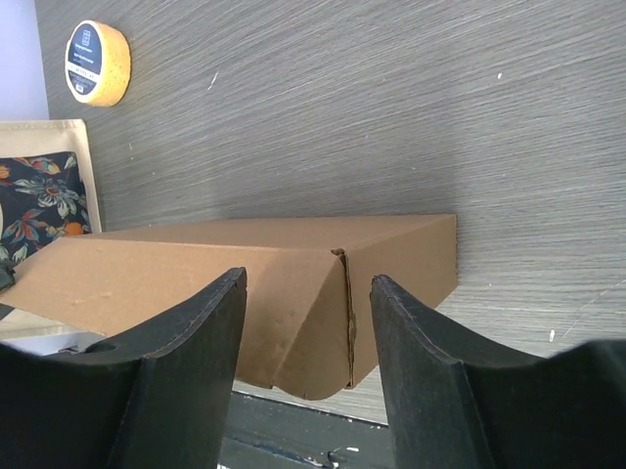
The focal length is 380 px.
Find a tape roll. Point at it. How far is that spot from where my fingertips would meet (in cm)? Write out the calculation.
Where the fingertips would meet: at (307, 280), depth ≈ 14.9 cm
Tape roll: at (99, 51), depth ≈ 50.2 cm
Forward = object depth - fingertip depth = 50.2 - 14.9 = 35.3 cm
Right of the fingertips ≈ -28.3 cm
Down from the fingertips ≈ -26.1 cm
Distance = √(forward² + right² + down²) = √(35.3² + (-28.3)² + (-26.1)²) = 52.2 cm
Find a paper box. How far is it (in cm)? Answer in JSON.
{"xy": [101, 283], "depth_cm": 21.0}
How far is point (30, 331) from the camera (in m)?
0.521
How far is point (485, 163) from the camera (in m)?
0.291
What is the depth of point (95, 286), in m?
0.211
